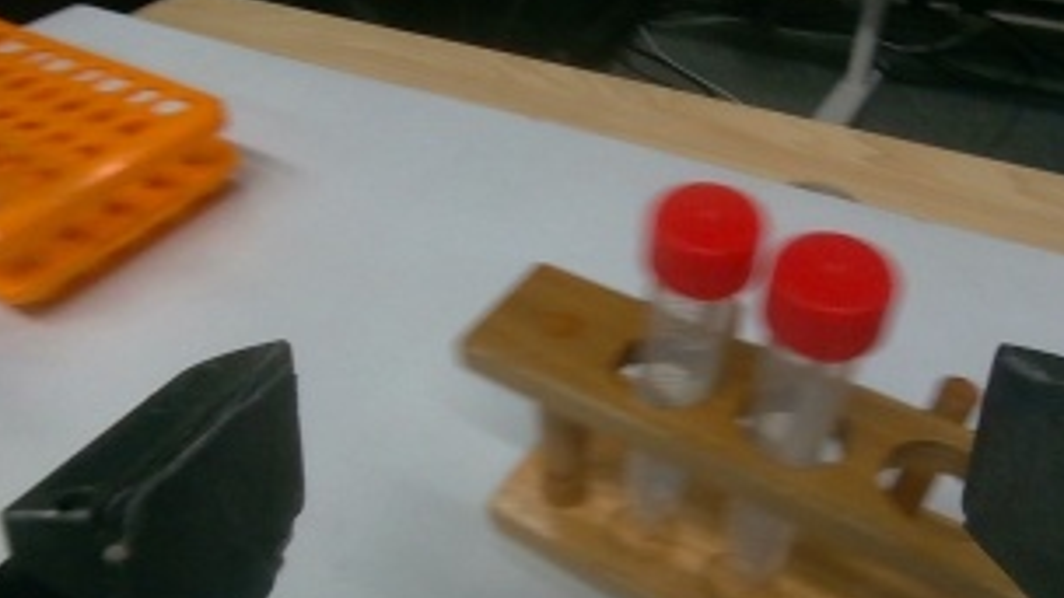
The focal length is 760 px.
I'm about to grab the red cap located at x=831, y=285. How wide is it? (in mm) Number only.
17
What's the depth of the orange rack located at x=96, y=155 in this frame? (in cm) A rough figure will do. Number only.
32
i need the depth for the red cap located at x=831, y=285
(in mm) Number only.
119
